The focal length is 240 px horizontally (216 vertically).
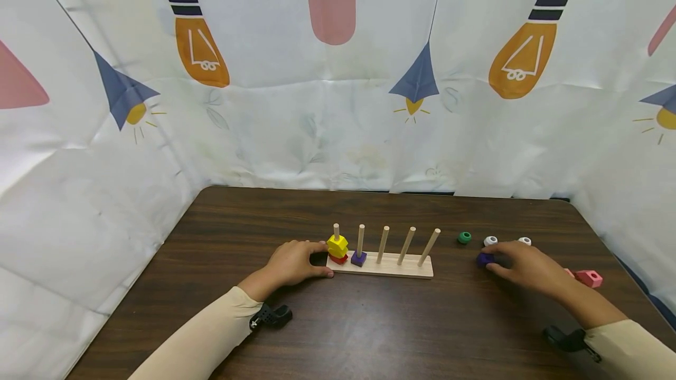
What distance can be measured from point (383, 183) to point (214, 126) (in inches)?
17.15

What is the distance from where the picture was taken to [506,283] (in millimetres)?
496

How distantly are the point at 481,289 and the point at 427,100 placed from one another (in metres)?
0.44

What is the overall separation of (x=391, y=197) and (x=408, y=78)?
1.110ft

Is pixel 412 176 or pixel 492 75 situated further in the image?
pixel 412 176

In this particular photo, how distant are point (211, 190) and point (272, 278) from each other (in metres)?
0.42

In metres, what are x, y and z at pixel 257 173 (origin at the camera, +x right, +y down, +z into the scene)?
(-0.239, -0.049, 0.644)

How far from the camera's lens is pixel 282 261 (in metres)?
0.44

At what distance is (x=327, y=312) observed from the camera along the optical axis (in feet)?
1.48

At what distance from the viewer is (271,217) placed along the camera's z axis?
1.994 feet

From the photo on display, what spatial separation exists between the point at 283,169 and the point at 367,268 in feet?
1.13

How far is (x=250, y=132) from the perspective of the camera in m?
0.54

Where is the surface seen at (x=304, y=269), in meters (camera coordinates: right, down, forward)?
(-0.080, 0.163, 0.451)

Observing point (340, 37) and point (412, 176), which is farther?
point (412, 176)

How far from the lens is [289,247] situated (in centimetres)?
46.6

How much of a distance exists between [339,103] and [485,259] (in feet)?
1.53

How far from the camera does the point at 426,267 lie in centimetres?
50.2

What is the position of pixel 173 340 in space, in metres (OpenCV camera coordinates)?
(-0.245, 0.235, 0.343)

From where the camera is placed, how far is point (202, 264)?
51.6 cm

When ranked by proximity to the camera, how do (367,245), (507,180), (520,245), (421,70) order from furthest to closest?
(507,180) → (367,245) → (520,245) → (421,70)

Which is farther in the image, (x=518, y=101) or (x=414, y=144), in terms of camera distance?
(x=414, y=144)

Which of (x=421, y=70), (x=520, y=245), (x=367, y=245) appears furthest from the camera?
(x=367, y=245)

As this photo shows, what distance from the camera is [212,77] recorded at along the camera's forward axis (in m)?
0.46
